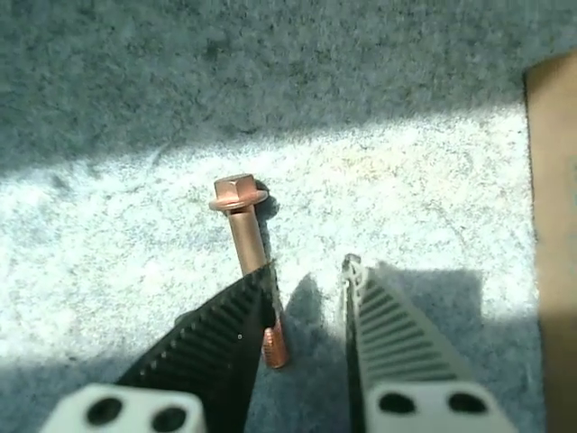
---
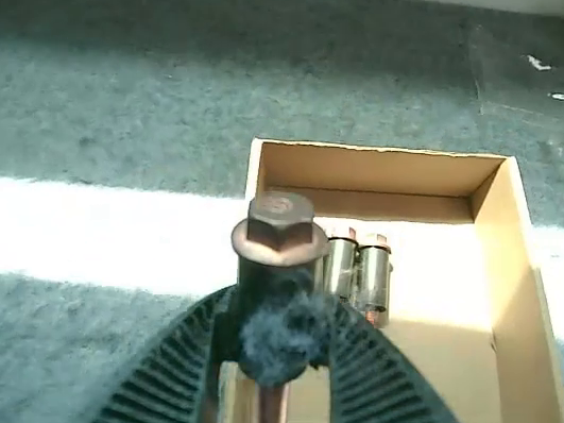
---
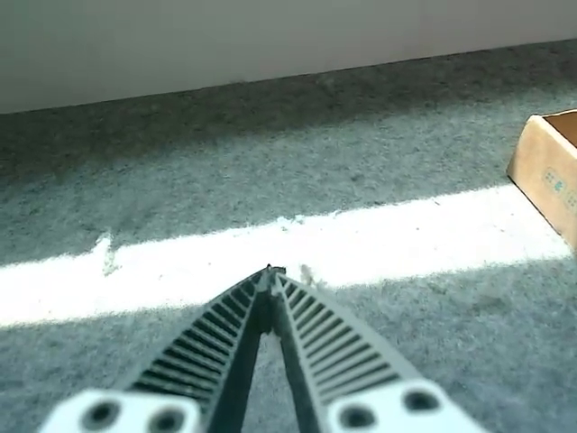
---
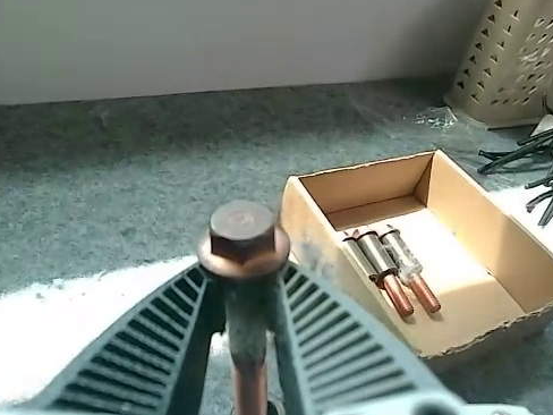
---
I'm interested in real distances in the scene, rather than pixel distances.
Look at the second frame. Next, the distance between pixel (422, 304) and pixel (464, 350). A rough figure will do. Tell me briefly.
From pixel (422, 304) to pixel (464, 350) it is 3 cm.
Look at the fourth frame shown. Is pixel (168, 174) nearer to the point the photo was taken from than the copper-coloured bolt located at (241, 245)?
no
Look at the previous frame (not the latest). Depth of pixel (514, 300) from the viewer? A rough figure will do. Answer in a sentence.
From where the picture was taken, pixel (514, 300) is about 23 cm away.
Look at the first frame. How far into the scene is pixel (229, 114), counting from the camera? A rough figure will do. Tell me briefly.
The camera sees pixel (229, 114) at a depth of 15 cm.
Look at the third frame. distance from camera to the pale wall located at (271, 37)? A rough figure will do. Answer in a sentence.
The distance from the camera to the pale wall located at (271, 37) is 40 cm.
